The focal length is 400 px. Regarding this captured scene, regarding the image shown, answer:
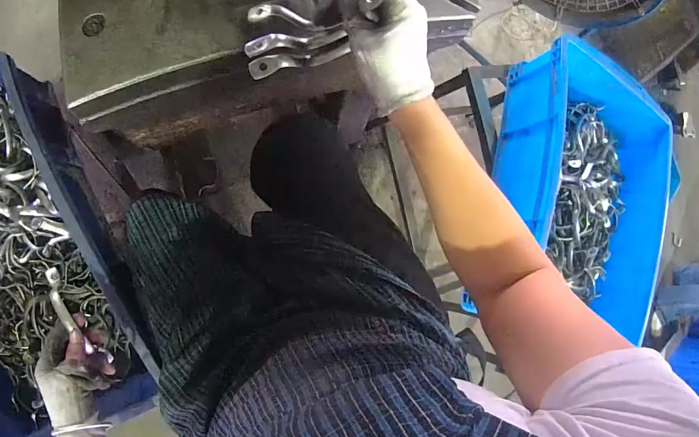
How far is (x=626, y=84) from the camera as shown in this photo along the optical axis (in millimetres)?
562

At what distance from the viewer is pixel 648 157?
64.1 centimetres

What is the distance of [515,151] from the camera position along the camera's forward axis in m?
0.61

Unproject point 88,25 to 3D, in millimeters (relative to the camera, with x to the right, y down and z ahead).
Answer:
(-240, -180, 282)

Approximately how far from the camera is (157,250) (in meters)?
0.46

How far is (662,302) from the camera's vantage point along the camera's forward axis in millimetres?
1468

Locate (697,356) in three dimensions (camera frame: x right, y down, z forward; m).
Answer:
(1.541, 0.596, 1.194)

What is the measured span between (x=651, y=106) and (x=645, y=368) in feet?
2.06

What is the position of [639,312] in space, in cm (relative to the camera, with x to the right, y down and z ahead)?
(54.3, 17.3, 59.5)

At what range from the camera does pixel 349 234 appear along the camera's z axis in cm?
56.4

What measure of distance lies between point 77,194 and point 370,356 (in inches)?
18.58

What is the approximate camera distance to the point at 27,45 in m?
0.82

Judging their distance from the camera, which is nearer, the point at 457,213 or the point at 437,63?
the point at 457,213

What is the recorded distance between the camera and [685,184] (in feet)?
5.01

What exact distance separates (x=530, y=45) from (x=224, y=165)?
3.749ft

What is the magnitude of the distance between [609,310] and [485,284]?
19.80 inches

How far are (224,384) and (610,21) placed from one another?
3.554 feet

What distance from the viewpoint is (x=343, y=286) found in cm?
46.2

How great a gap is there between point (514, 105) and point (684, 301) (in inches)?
63.92

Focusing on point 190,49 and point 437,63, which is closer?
point 190,49
